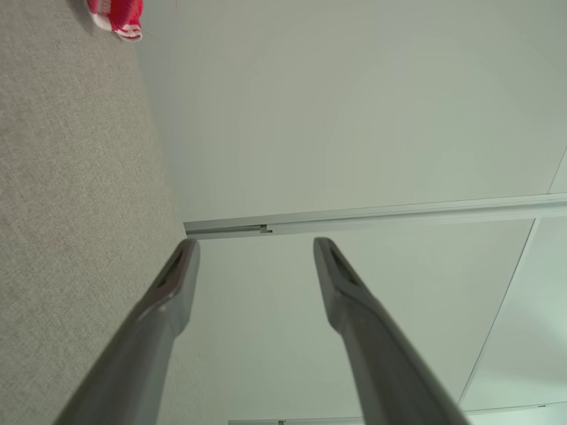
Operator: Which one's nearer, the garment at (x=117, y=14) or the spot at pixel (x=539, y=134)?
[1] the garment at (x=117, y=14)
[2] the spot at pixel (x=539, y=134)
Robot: [1] the garment at (x=117, y=14)
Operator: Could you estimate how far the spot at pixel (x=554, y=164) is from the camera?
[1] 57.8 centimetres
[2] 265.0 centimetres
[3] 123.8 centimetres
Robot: [1] 57.8 centimetres
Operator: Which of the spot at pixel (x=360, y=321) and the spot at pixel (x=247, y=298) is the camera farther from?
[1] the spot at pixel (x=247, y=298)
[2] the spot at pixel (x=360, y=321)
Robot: [1] the spot at pixel (x=247, y=298)
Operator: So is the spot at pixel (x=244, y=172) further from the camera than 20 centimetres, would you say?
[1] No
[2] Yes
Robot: [2] Yes
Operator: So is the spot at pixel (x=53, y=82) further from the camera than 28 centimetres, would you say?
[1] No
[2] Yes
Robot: [1] No
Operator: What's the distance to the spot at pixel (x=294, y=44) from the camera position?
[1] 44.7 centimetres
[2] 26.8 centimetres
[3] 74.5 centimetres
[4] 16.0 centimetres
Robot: [1] 44.7 centimetres
